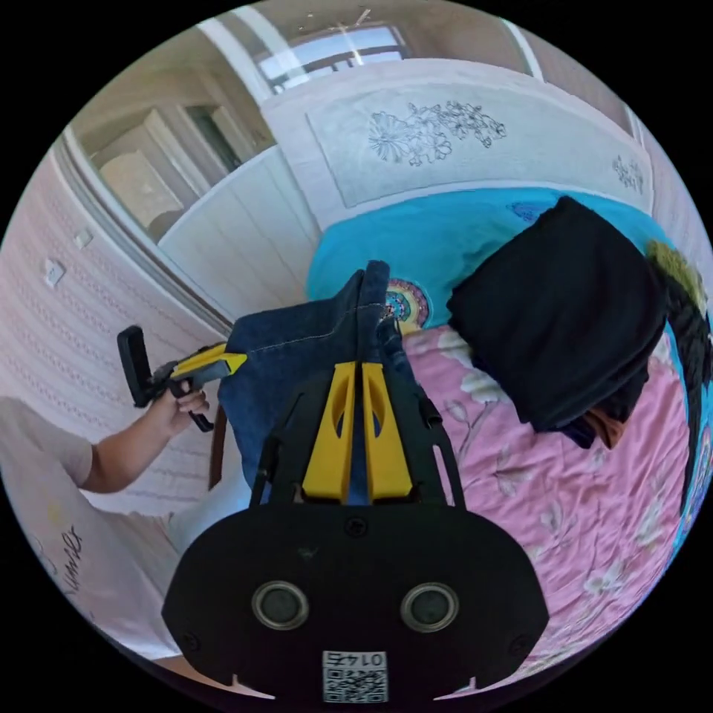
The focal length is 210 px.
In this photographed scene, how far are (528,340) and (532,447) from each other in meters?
0.154

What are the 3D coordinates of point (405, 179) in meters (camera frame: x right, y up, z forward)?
(0.176, 0.664, 0.563)

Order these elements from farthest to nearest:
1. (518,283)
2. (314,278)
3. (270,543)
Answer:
1. (314,278)
2. (518,283)
3. (270,543)

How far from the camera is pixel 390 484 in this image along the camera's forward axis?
60 millimetres

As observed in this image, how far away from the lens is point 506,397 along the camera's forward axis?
26.8 cm

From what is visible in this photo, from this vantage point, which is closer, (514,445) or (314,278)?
(514,445)

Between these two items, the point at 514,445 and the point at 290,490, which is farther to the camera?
the point at 514,445

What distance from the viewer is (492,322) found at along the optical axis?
0.261 m

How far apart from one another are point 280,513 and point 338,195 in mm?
881

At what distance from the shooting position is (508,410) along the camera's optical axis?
259mm

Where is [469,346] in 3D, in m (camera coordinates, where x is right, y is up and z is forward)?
(0.188, 0.030, 0.314)

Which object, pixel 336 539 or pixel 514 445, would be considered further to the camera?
pixel 514 445

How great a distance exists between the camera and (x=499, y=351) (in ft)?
0.827

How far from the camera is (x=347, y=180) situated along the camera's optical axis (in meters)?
0.571

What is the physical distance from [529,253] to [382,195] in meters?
0.643

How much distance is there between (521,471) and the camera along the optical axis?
0.214 m

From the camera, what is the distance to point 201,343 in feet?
4.283

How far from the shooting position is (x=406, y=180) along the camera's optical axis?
56.8 centimetres

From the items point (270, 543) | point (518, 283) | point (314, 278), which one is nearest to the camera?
point (270, 543)

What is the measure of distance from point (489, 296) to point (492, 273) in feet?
0.115

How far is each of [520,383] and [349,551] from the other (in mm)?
288

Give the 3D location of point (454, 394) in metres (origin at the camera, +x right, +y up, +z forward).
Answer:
(0.151, -0.047, 0.299)

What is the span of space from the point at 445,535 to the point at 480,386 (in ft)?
0.987
